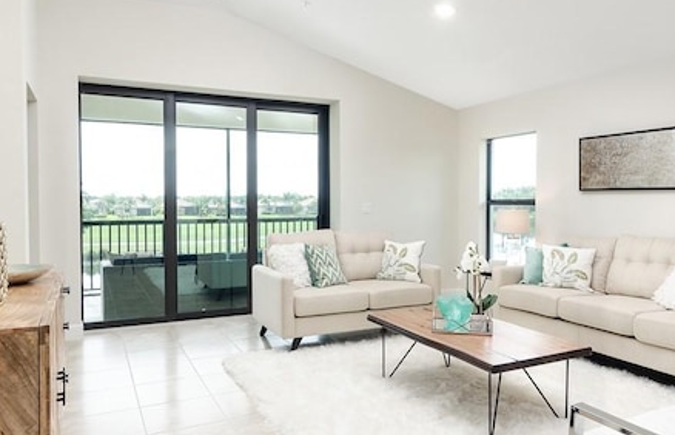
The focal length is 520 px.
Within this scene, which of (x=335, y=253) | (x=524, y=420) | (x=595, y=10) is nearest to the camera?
(x=524, y=420)

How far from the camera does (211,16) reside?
5264 millimetres

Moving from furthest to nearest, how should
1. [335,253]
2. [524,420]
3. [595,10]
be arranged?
[335,253], [595,10], [524,420]

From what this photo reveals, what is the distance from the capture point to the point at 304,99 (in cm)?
584

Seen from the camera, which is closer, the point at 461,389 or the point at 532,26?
the point at 461,389

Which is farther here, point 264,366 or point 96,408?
point 264,366

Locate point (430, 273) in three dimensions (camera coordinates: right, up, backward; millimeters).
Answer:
(881, -525, -4885)

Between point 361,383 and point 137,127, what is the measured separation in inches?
136

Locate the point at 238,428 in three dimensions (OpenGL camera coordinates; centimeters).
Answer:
(-54, -115, -292)

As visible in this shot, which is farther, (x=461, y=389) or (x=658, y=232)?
(x=658, y=232)

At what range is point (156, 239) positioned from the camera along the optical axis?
5.40 m

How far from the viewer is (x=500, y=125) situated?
572 cm

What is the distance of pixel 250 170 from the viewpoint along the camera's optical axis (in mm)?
5726

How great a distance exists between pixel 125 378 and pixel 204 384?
2.03 ft

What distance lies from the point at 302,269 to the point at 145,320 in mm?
1887

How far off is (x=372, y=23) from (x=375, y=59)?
2.66ft

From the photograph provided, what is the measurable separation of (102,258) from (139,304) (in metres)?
0.59

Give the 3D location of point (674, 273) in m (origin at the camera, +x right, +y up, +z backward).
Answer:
(2.41, -0.40, -3.65)

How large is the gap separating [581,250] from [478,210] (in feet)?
6.11

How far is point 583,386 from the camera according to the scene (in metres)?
3.36

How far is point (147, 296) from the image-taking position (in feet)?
17.8

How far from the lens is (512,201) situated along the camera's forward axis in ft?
18.9

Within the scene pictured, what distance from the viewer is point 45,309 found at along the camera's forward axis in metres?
1.83
